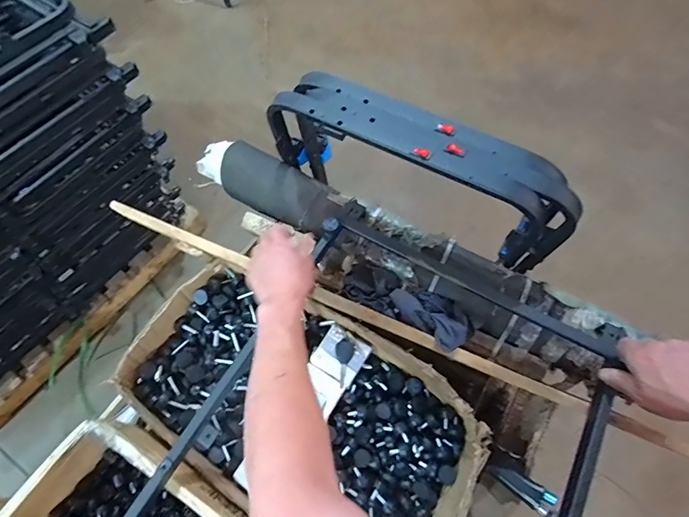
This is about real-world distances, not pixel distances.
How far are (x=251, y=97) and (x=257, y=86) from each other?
0.066m

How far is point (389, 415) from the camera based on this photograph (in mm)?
708

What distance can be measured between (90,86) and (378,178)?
48.50 inches

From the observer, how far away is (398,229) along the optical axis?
733 mm

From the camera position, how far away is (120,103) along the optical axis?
3.687ft

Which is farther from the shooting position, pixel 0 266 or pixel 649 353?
pixel 0 266

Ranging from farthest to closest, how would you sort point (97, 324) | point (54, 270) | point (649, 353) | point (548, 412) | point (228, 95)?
point (228, 95), point (97, 324), point (54, 270), point (548, 412), point (649, 353)

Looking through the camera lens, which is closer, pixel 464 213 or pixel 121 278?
pixel 121 278

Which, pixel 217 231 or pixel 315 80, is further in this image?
pixel 217 231

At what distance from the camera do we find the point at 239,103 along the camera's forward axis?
2.020 m

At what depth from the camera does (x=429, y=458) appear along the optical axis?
68.1 cm

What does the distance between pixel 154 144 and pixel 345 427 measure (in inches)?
41.71

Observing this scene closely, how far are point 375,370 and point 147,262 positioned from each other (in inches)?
46.70

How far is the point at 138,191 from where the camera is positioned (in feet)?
4.549

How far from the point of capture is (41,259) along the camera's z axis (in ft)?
3.949

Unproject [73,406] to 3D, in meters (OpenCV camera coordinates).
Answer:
(-0.969, 0.528, 1.380)

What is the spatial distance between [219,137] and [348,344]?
5.382ft

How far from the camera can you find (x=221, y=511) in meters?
0.556

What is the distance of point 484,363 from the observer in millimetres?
652

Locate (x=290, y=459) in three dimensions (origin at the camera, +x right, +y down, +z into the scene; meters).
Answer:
(-0.047, 0.174, 0.345)

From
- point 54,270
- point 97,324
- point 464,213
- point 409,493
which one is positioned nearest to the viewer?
point 409,493

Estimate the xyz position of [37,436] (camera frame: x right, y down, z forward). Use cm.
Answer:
(-108.4, 62.7, 135.5)

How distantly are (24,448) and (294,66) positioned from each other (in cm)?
197.1
